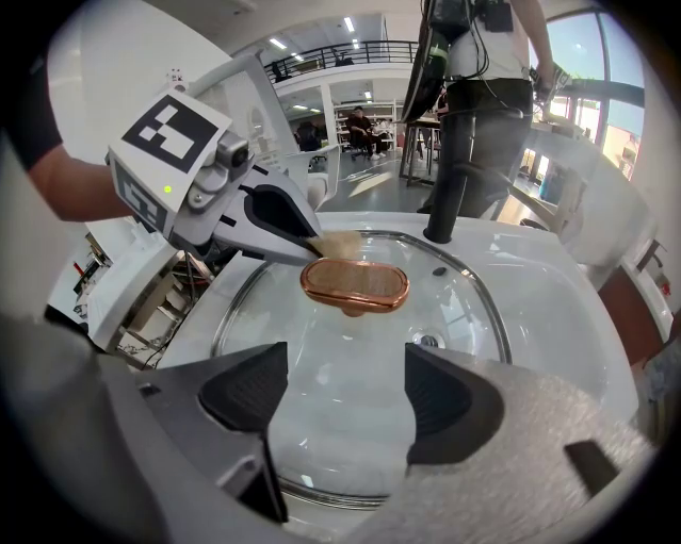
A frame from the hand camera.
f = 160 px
Looking at the point at (489, 285) and the knob at (353, 285), the camera sits closer to the knob at (353, 285).
In camera coordinates, the point at (279, 186) has a depth of 141 millimeters.
Seen from the camera, the point at (391, 366) lies at a depth of 134 millimeters.
